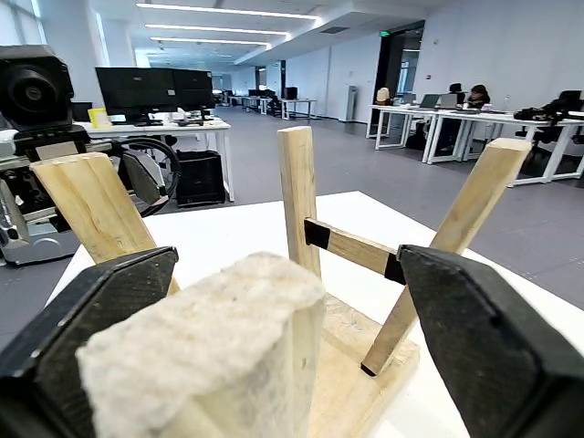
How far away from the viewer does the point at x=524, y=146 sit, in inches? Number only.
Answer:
5.5
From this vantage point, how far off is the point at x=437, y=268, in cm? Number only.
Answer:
7.4
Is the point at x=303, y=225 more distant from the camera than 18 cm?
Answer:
Yes.
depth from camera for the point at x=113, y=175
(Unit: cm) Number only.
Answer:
18.5
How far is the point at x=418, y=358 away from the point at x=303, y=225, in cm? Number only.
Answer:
19.3
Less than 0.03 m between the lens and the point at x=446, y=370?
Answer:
No.
